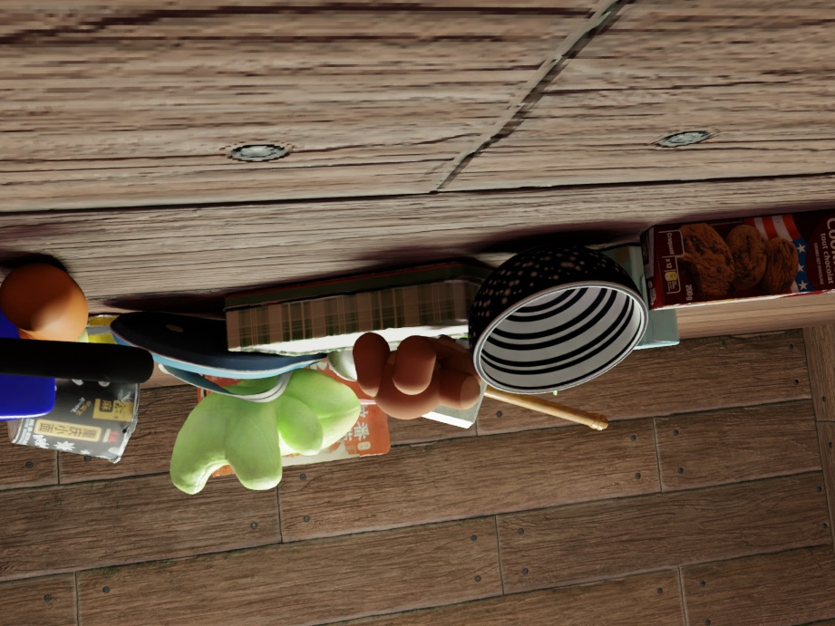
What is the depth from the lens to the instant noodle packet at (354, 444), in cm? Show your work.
Opposite edges: (212, 474), (389, 449)
Physical size across the view ≈ 21.2 cm
Apparent size = √((389 − 212)² + (474 − 449)²) = 179 px
Focal length ≈ 830 px
Distance from the camera = focal length × physical size ÷ apparent size = 830 × 21.2 ÷ 179 = 98.3 cm
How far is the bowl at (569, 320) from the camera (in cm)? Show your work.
Opposite edges: (468, 319), (648, 319)
Physical size across the view ≈ 12.4 cm
Apparent size = 648 − 468 = 180 px
Distance from the camera = focal length × physical size ÷ apparent size = 830 × 12.4 ÷ 180 = 57.2 cm
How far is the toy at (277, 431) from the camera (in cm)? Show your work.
Opposite edges: (170, 458), (363, 409)
Physical size across the view ≈ 19.9 cm
Apparent size = √((363 − 170)² + (458 − 409)²) = 199 px
Distance from the camera = focal length × physical size ÷ apparent size = 830 × 19.9 ÷ 199 = 83.0 cm
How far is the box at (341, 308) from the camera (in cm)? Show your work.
Opposite edges: (226, 332), (474, 296)
Physical size across the view ≈ 19.9 cm
Apparent size = √((474 − 226)² + (332 − 296)²) = 251 px
Distance from the camera = focal length × physical size ÷ apparent size = 830 × 19.9 ÷ 251 = 65.8 cm
